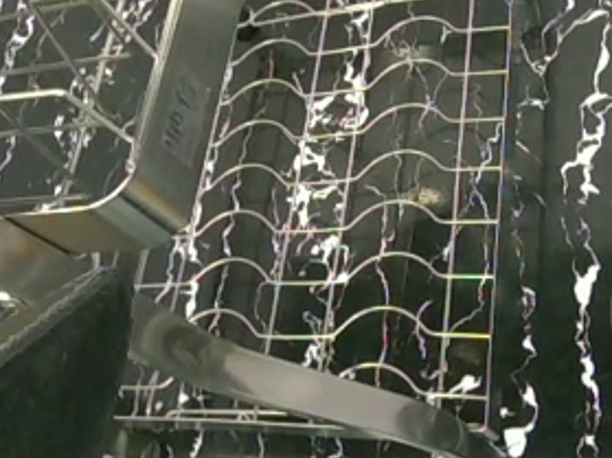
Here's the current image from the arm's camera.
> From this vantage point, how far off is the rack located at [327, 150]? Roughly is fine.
The z-distance from the camera to the rack located at [327, 150] is 0.68 meters.
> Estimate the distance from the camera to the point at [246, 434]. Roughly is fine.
The camera is separated from the point at [246, 434] by 0.61 meters.
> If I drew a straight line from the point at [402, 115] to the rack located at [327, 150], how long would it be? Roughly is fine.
Between the point at [402, 115] and the rack located at [327, 150], the distance is 0.07 meters.
